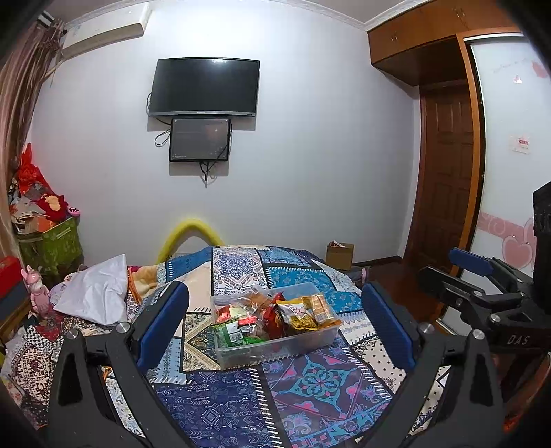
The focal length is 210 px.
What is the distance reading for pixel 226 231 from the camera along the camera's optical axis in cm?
151.5

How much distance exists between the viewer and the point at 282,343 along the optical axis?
35.2 cm

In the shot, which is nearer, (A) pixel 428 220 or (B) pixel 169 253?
(B) pixel 169 253

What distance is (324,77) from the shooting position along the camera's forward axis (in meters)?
1.387

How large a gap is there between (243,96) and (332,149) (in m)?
0.799

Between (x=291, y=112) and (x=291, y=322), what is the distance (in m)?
1.444

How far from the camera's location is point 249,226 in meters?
1.557

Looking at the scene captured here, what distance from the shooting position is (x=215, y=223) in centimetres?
147.5

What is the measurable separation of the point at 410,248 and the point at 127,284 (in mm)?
2463

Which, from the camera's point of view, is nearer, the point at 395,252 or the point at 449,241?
the point at 449,241

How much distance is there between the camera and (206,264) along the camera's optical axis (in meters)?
0.665

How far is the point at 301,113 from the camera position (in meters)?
1.428

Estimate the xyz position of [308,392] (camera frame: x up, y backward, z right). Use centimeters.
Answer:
(-30.1, -28.3, 5.7)

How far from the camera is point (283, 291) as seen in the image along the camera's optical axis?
527 mm

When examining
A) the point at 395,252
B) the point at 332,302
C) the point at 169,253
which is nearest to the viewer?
the point at 332,302

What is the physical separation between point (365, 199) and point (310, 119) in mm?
868

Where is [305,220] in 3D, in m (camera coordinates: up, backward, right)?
(0.018, -1.678, 0.233)
